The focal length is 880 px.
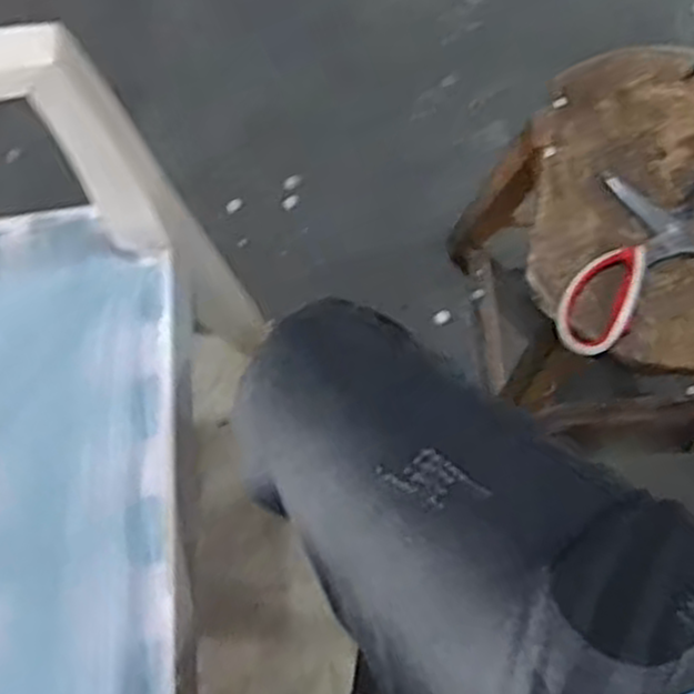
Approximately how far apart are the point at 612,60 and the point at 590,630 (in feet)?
1.488

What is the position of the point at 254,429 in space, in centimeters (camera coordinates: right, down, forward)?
(-5.7, 5.2, 58.5)

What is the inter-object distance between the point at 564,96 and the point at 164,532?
0.447m

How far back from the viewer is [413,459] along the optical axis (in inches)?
20.38

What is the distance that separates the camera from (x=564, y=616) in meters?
0.470

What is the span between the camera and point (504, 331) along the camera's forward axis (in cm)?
98.6

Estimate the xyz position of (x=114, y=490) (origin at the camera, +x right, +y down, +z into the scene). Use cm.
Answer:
(-15.9, 9.8, 64.1)

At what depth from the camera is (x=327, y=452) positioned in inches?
21.20

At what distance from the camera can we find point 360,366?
0.541 metres

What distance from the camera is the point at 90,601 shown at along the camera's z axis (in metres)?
0.625

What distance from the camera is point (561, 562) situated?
0.479 meters

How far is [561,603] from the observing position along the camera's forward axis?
0.472 metres

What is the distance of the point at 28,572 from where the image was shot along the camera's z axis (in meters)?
0.640

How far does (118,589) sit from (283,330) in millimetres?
207

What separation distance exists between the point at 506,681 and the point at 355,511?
12.5cm

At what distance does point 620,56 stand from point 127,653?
580mm

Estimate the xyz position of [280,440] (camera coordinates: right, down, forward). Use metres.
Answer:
(-0.039, 0.057, 0.564)

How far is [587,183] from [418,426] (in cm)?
26.5
